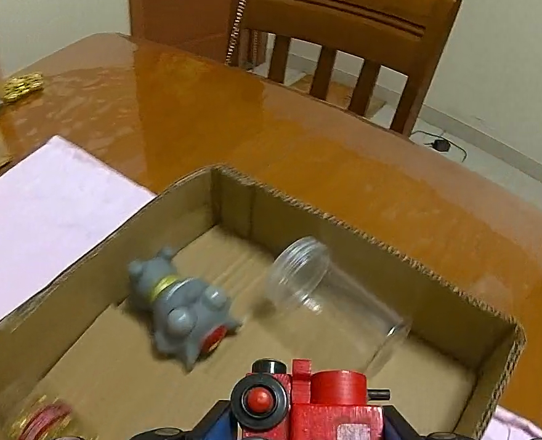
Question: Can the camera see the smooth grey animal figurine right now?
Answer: Yes

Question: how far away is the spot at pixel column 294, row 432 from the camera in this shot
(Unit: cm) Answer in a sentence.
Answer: The spot at pixel column 294, row 432 has a depth from the camera of 11.4 centimetres.

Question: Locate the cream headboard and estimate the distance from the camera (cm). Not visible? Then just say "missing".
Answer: missing

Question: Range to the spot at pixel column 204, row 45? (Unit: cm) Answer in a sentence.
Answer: Seen from the camera, the spot at pixel column 204, row 45 lies at a depth of 196.9 centimetres.

